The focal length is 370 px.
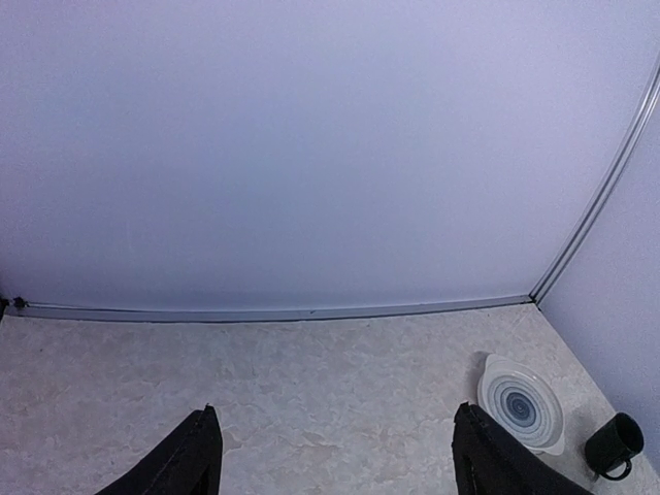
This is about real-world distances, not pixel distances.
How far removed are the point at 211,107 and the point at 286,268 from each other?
271 mm

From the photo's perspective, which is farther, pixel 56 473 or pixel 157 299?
pixel 157 299

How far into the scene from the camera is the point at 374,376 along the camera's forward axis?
52.4 cm

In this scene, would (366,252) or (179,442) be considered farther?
(366,252)

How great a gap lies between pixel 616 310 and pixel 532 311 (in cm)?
22.0

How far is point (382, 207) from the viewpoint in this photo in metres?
0.54

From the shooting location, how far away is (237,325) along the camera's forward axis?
532 mm

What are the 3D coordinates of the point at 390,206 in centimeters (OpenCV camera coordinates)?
(9.0, -6.2, 54.7)

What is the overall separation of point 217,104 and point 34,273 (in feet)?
1.21

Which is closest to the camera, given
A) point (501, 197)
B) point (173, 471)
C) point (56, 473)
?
point (173, 471)

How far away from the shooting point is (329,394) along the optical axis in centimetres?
47.8

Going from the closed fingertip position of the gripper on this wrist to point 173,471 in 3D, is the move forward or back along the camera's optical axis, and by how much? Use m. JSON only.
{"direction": "back", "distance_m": 0.030}

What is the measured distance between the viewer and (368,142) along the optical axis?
46.7 centimetres

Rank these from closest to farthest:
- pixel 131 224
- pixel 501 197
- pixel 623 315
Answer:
pixel 131 224
pixel 501 197
pixel 623 315

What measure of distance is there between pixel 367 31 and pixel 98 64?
304 millimetres

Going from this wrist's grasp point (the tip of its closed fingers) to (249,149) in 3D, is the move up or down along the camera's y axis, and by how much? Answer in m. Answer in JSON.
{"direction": "up", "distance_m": 0.170}

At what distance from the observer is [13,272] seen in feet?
1.30

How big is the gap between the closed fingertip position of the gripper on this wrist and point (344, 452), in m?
0.38

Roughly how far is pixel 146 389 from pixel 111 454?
101 mm

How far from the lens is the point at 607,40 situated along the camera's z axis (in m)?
0.46

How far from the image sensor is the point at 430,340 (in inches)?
24.55

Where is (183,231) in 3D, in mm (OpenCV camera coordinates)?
(-198, -22, 460)

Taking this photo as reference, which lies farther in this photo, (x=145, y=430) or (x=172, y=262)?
(x=172, y=262)

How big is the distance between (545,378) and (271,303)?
55.6 cm

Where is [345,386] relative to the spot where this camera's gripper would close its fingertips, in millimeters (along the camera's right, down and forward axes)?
(20, 147, 403)

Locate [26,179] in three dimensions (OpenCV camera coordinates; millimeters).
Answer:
(-379, -84, 336)

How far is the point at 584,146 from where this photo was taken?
1.982ft
